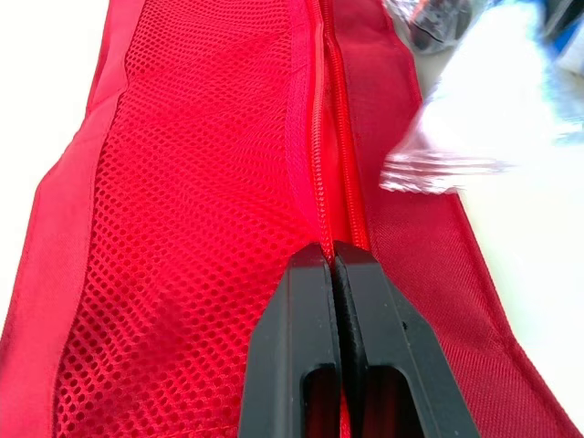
depth of pixel <154, 128>: 145 millimeters
pixel <229, 140> depth: 135 millimeters
farther one between pixel <196, 386> and pixel <511, 238>: pixel <511, 238>
pixel <123, 242> camera range: 124 millimeters
depth of pixel <269, 140>: 125 millimeters
pixel <477, 407> depth from viewpoint: 99 millimeters
line length pixel <477, 407> to pixel <511, 238>: 56 millimeters
